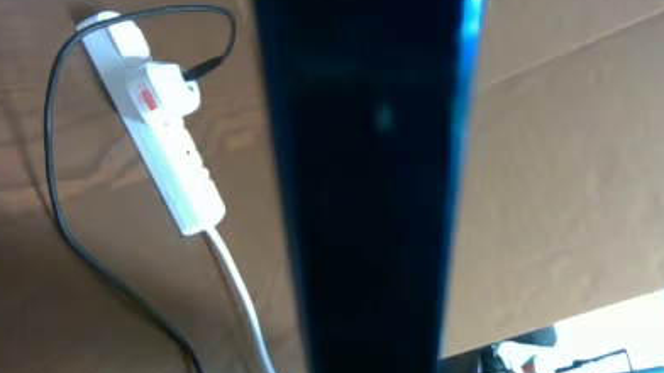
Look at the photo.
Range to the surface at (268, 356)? 58cm
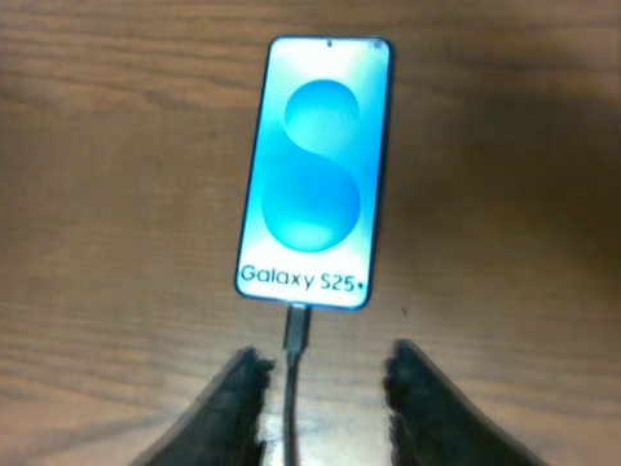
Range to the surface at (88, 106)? 27cm
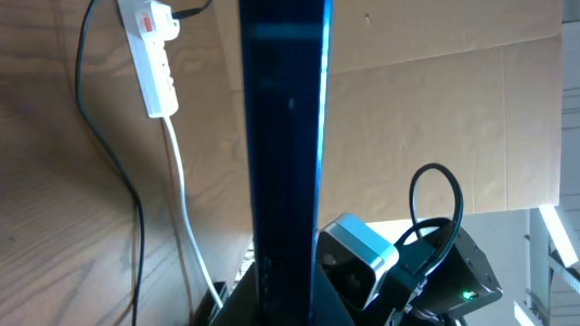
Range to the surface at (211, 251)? 66cm
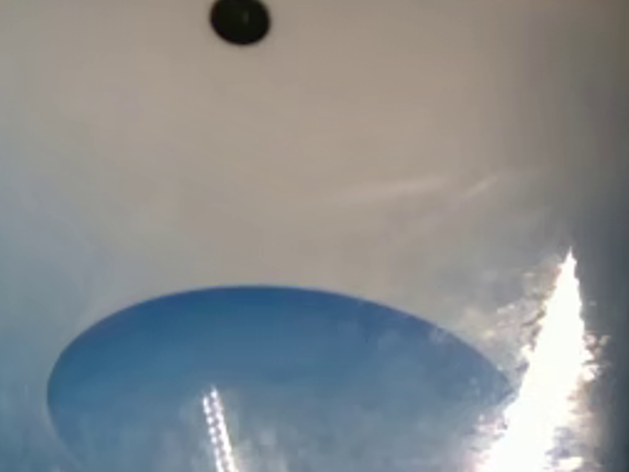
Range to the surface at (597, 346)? 7cm
